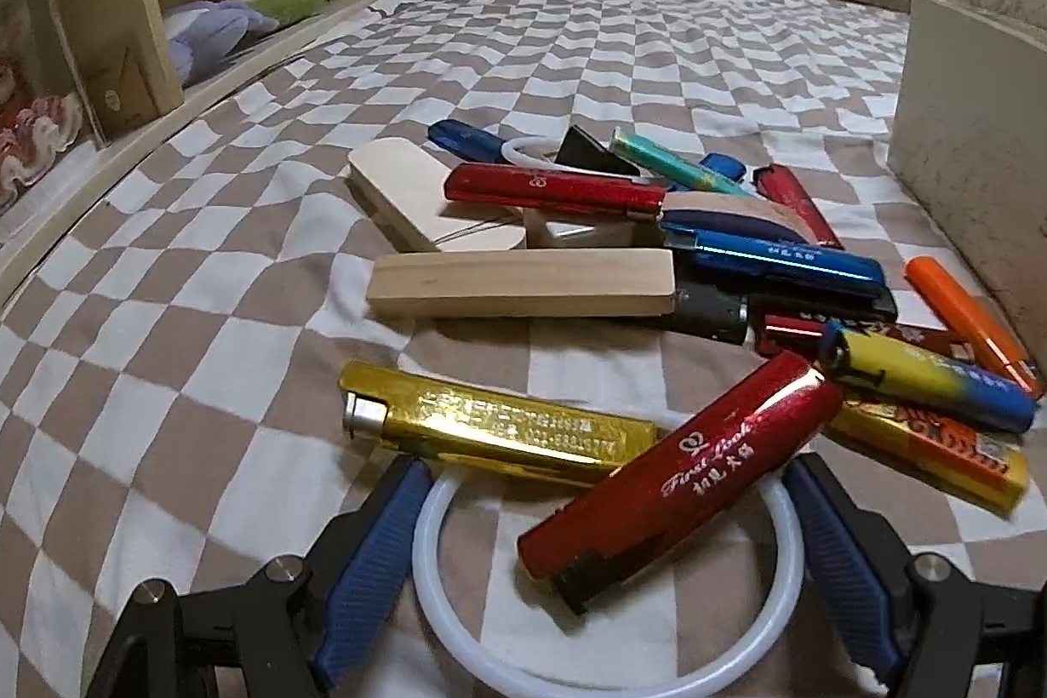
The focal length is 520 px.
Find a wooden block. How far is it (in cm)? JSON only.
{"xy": [491, 282], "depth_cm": 15.5}
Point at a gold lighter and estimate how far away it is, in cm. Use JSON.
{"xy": [426, 416], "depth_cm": 11.0}
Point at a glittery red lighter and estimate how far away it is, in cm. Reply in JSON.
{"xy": [605, 535], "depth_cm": 9.6}
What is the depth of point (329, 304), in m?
0.16
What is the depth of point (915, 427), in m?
0.12
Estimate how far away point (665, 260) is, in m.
0.16
